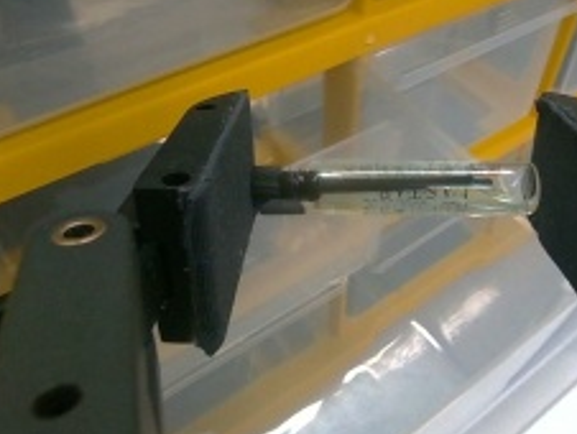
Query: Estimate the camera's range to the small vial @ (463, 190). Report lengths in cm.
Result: roughly 9.1cm
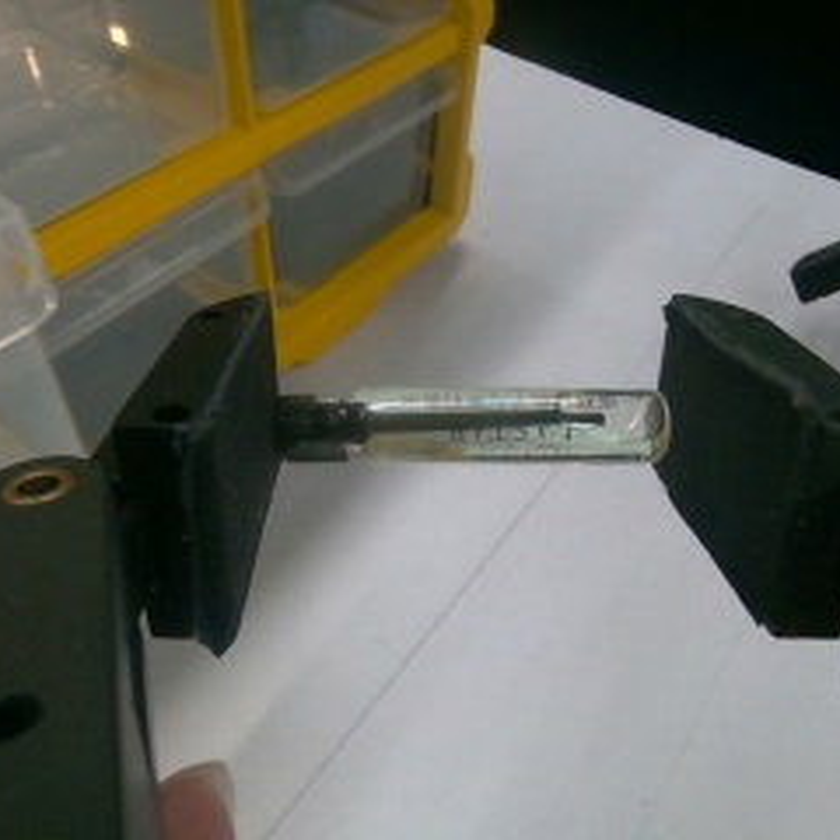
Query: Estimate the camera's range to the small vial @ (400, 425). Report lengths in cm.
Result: roughly 9.2cm
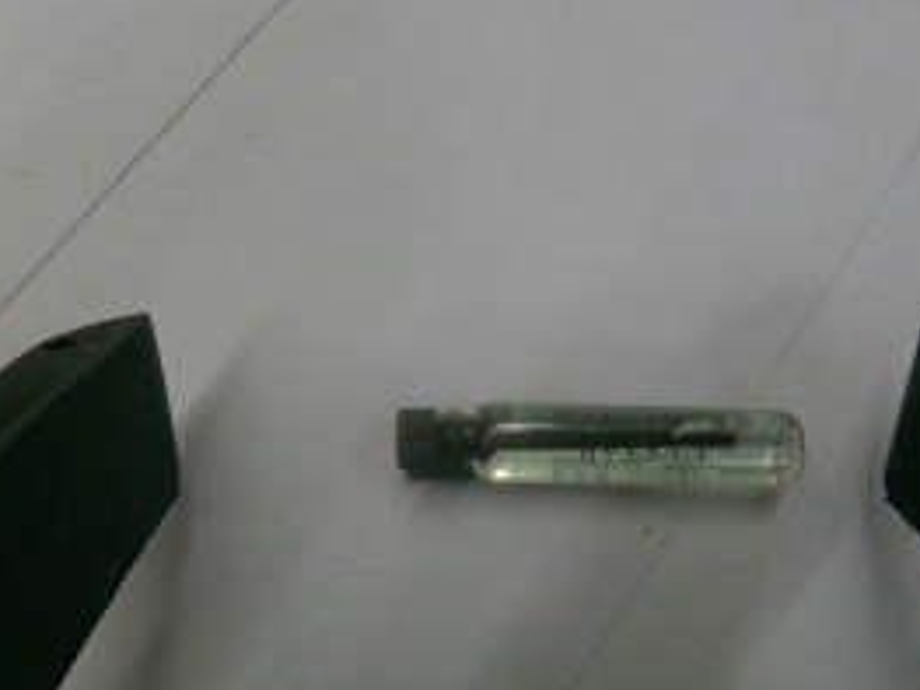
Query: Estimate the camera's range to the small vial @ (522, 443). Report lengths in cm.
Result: roughly 9.8cm
